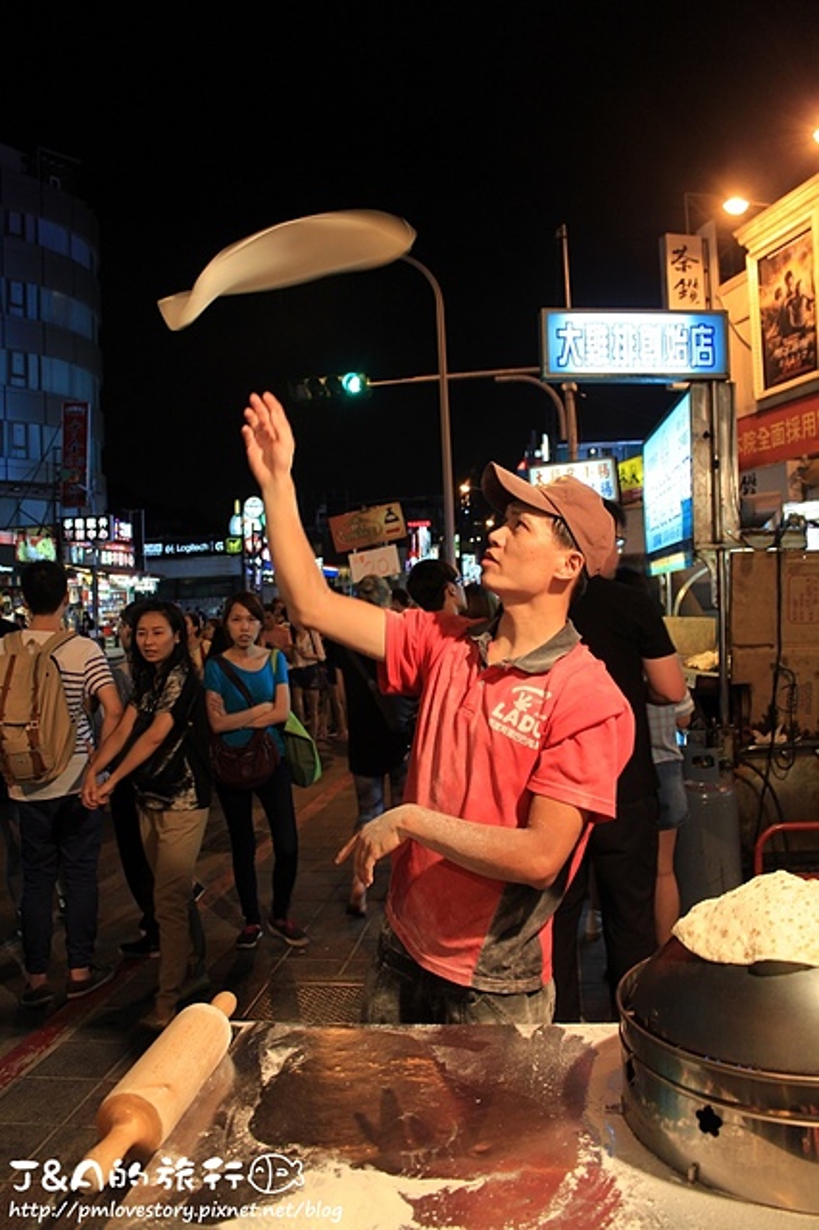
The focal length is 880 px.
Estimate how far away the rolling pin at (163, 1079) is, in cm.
147.2
